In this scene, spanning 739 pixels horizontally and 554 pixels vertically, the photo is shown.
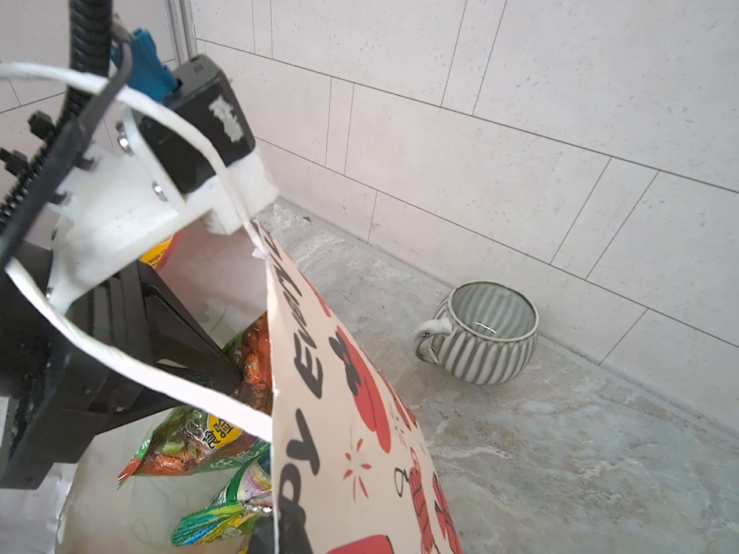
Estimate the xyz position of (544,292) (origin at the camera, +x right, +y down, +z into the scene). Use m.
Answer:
(0.201, 0.022, 0.539)

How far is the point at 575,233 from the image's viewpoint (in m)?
0.490

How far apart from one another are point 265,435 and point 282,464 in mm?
27

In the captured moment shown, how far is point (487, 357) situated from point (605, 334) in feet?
0.583

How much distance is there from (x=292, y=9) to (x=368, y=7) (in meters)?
0.118

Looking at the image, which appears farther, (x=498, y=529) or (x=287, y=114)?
(x=287, y=114)

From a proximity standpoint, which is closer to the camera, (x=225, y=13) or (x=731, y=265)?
(x=731, y=265)

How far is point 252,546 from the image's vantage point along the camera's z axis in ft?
0.242

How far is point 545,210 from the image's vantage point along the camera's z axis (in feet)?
1.622

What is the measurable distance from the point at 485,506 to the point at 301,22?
0.570 meters

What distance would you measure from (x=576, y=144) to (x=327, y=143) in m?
0.313

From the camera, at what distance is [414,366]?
1.550ft

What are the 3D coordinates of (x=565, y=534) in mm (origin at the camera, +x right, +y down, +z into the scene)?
(163, 210, 371)

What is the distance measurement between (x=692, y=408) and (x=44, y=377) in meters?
0.609

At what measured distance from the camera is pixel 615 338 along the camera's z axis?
1.702 ft

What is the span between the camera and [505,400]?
460 millimetres

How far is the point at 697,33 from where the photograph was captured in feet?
1.241

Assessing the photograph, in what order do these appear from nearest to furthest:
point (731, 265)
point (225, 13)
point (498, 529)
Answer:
point (498, 529), point (731, 265), point (225, 13)

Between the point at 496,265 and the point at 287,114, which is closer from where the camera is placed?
the point at 496,265

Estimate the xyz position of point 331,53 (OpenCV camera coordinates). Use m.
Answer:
(-0.058, -0.272, 0.542)

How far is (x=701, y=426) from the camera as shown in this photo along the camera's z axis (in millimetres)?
479

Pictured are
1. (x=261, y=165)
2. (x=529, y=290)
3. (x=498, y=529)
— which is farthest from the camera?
(x=529, y=290)

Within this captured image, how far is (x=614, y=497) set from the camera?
405 mm
